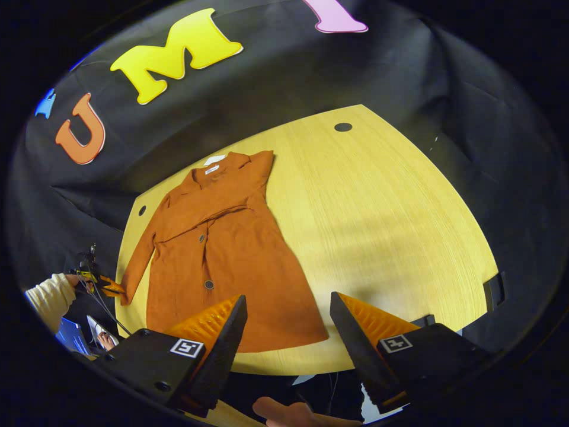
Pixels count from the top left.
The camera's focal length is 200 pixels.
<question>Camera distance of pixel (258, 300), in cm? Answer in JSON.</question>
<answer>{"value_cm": 30.1}</answer>
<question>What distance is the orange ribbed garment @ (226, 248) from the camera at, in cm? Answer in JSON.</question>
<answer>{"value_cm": 38.1}</answer>
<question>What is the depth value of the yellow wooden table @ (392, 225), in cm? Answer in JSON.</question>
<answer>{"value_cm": 30.2}</answer>
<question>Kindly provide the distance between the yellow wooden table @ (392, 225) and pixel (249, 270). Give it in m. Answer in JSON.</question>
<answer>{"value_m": 0.281}</answer>
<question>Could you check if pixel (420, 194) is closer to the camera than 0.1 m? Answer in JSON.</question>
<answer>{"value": false}</answer>
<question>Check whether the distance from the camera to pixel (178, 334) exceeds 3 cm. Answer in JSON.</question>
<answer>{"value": true}</answer>
